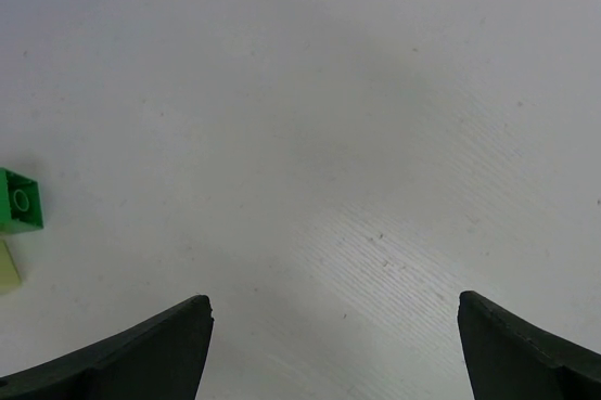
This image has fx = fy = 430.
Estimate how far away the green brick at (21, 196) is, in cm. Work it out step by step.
True size ≈ 3.4 cm
Edges: (21, 176), (21, 231)
Size in pixels = 231 − 176 = 55 px
Distance = focal length × true size / size in pixels = 430 × 3.4 / 55 = 26.6 cm
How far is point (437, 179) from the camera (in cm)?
29.9
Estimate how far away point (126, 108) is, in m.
0.282
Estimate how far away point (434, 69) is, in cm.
30.8
